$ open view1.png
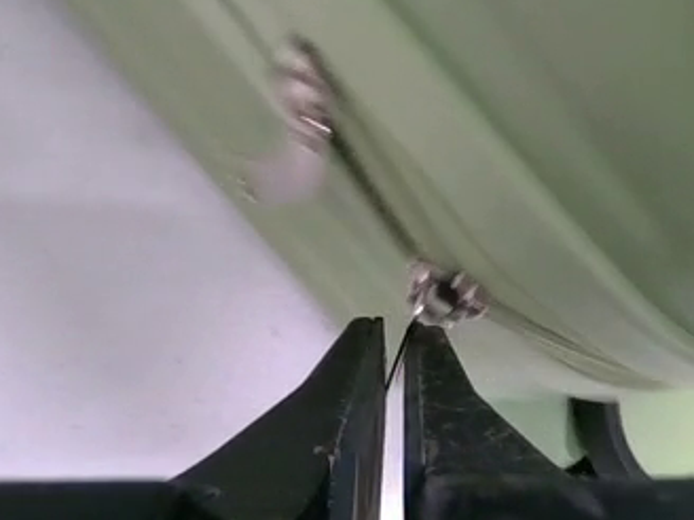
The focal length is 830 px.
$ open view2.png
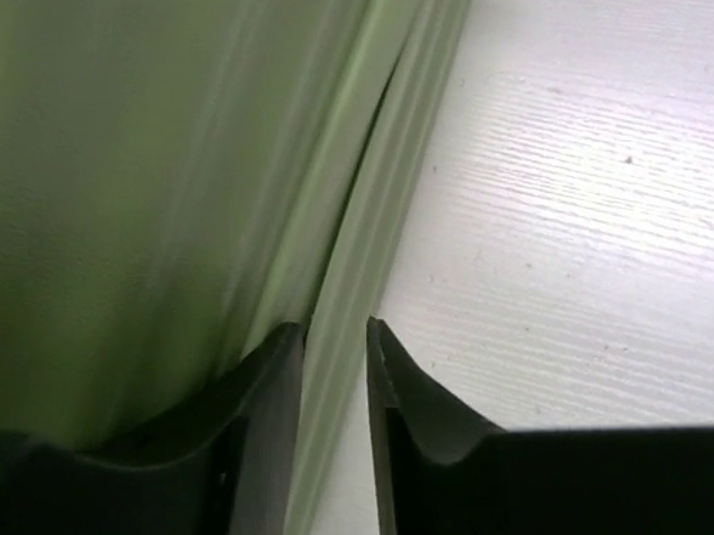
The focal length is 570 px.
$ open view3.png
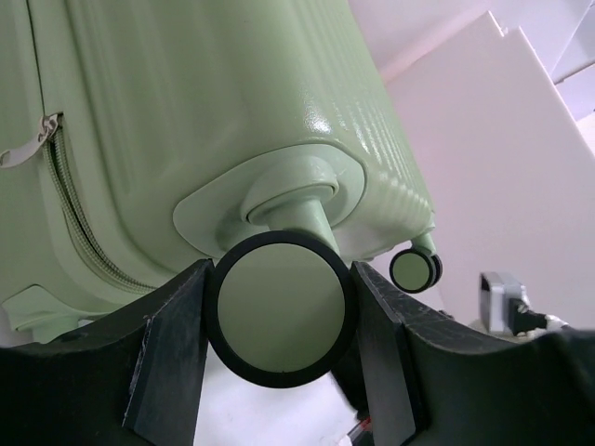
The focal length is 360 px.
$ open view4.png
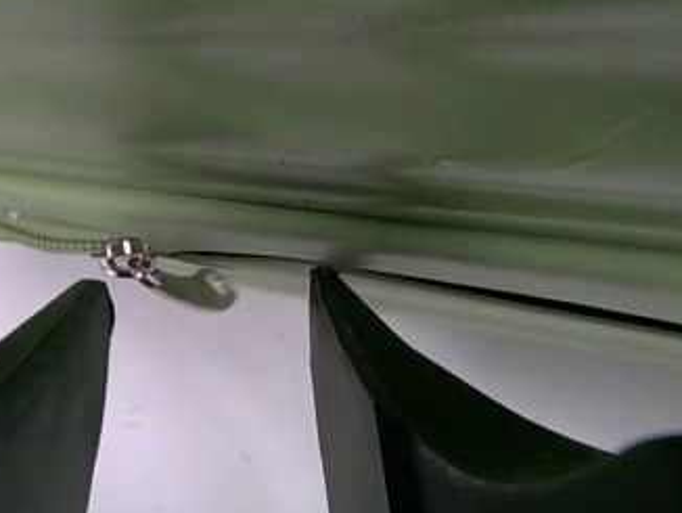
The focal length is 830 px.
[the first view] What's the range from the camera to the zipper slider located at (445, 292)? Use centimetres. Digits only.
15.5
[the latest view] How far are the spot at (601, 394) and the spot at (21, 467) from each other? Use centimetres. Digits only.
18.3
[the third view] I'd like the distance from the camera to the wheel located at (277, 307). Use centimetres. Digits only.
12.5
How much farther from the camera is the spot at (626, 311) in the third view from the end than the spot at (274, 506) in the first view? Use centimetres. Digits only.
17.4
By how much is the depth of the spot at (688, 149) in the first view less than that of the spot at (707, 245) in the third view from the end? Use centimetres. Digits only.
13.1
